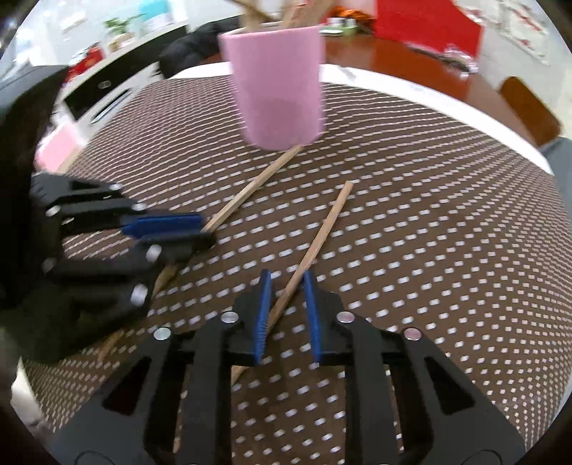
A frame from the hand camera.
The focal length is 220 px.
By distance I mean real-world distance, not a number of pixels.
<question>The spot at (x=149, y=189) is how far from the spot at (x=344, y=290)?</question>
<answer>198 mm.</answer>
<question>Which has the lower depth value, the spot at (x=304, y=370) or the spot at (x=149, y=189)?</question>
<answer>The spot at (x=304, y=370).</answer>
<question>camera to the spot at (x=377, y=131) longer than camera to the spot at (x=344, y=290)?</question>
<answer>Yes.</answer>
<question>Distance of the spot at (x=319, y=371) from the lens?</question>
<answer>102 mm.</answer>
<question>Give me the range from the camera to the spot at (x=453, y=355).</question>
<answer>90 mm.</answer>
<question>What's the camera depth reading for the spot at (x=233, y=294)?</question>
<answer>130 mm.</answer>
